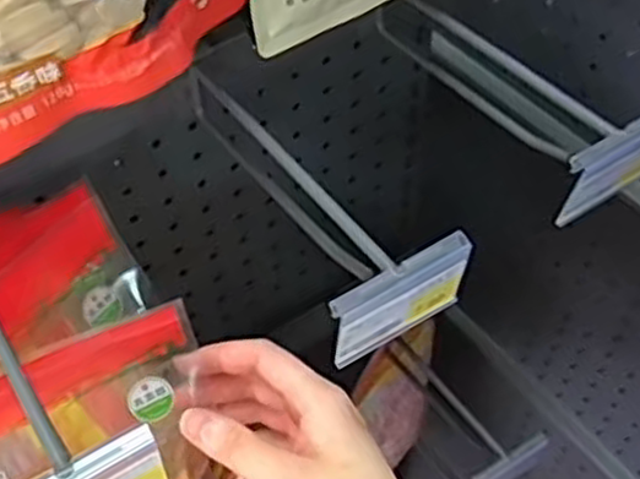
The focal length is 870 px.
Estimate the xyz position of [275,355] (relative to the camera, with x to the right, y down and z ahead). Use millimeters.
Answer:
(-20, 53, 392)

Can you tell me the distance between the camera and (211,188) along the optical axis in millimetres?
563

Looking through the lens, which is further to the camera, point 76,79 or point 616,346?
point 616,346

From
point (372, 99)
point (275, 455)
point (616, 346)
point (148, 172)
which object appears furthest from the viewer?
point (616, 346)

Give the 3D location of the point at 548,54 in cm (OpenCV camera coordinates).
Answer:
(16.9, -13.7, 65.7)

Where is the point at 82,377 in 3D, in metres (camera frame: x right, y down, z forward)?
(-0.102, 0.060, 0.370)

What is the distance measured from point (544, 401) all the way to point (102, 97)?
0.652m

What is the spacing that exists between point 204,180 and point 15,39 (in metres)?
0.254

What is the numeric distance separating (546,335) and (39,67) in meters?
0.621

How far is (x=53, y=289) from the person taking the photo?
0.401 m

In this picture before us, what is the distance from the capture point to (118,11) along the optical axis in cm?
32.1

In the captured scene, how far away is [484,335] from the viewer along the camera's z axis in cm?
89.5

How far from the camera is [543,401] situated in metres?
0.869

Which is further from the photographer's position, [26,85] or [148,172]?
[148,172]

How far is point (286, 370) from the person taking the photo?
0.387 m

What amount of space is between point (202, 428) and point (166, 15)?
17.1 cm

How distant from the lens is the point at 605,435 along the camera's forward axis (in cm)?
81.8

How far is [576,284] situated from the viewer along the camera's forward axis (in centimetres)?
75.9

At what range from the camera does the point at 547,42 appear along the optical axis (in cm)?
65.2

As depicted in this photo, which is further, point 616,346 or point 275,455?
point 616,346

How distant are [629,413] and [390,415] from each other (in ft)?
0.693

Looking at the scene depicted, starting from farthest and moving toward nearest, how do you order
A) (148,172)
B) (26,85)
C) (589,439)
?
(589,439) → (148,172) → (26,85)

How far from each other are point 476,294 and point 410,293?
543 millimetres
